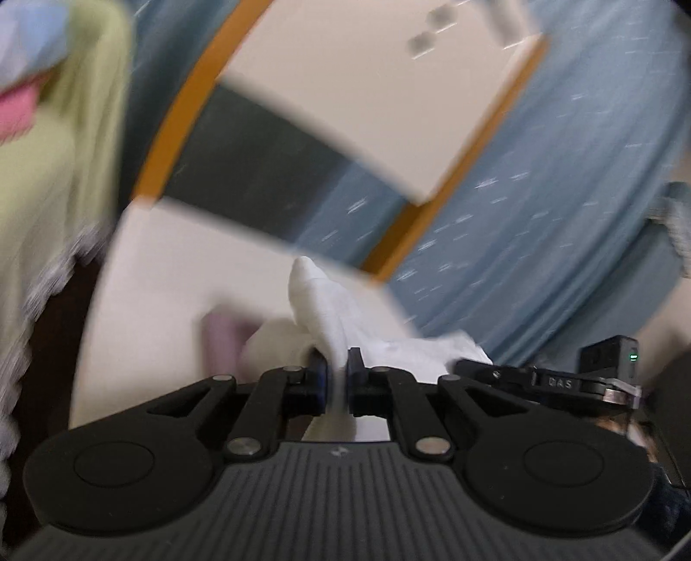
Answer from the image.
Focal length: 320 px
Question: In this image, which is closer: the cream table @ column 172, row 267 or the white garment @ column 319, row 302?
Answer: The white garment.

Question: Please give distance of the blue starred curtain @ column 539, row 215 from the cream table @ column 172, row 267.
Answer: ~1069 millimetres.

Question: Depth comparison between point column 269, row 192 and the purple garment @ column 220, row 341: which is farther?
Answer: Point column 269, row 192.

Question: the depth at point column 296, row 130?
Answer: ~557 millimetres.

Question: What's nearer the camera in this picture, point column 455, row 321 or the blue starred curtain @ column 539, row 215?
Answer: The blue starred curtain @ column 539, row 215.

Question: If I'm looking through this camera, how far away is point column 280, row 387?
Answer: ~87 millimetres.

Question: Judge whether point column 423, row 177 lies more than 600 millimetres away from the camera.
Answer: No.

